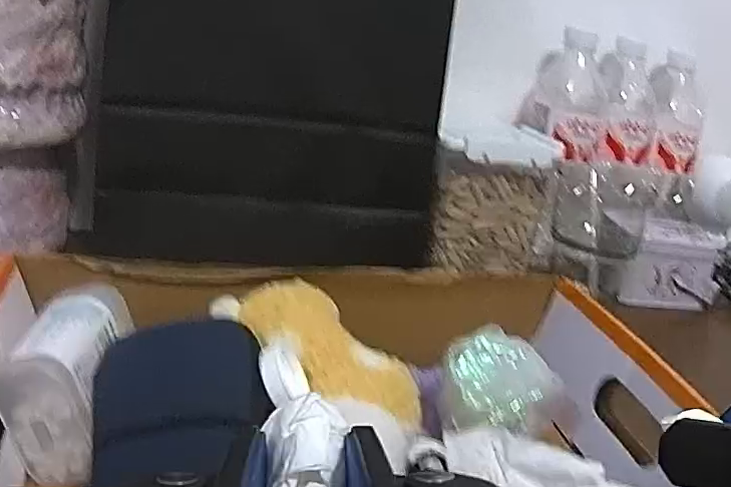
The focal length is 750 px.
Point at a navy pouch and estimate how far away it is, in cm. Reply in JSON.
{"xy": [171, 392], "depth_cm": 28.5}
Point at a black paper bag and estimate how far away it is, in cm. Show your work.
Pixel: (277, 60)
Opposite edges: (103, 44), (445, 80)
Size in the image = √((445 − 103)² + (80 − 44)²) = 344 px
Physical size ≈ 25.1 cm
Depth = focal length × physical size ÷ size in the image = 750 × 25.1 ÷ 344 = 54.7 cm
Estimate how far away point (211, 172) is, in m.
0.547
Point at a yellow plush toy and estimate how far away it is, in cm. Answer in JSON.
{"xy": [323, 351], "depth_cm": 33.2}
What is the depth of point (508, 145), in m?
0.572
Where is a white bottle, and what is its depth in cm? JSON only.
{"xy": [57, 381], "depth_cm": 29.6}
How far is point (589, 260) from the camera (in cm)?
59.2
